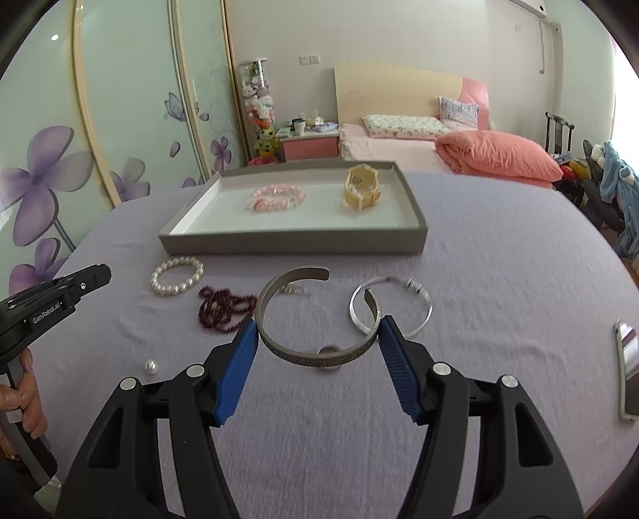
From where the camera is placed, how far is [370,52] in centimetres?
151.5

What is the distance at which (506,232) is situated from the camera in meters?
0.275

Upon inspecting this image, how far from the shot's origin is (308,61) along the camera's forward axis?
1.610 meters

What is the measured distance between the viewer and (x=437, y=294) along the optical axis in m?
0.214

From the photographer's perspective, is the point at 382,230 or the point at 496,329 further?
the point at 382,230

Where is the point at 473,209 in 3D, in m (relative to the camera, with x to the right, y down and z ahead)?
(0.240, -0.077, 0.323)

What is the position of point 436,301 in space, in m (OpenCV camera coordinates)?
(0.110, 0.039, 0.209)

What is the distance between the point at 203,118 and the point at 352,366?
175.0cm

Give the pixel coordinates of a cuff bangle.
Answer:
[296,315]

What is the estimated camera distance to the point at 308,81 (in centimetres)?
173.9

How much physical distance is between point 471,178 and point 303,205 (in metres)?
0.345

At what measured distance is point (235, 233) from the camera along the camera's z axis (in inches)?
10.10

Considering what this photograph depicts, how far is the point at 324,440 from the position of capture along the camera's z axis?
5.18 inches

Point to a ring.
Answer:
(328, 351)

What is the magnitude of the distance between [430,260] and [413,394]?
207 mm

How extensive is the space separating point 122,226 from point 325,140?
5.601 ft

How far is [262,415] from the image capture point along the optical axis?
0.482 ft

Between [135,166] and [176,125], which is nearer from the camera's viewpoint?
[135,166]

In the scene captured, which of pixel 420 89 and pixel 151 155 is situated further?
pixel 420 89
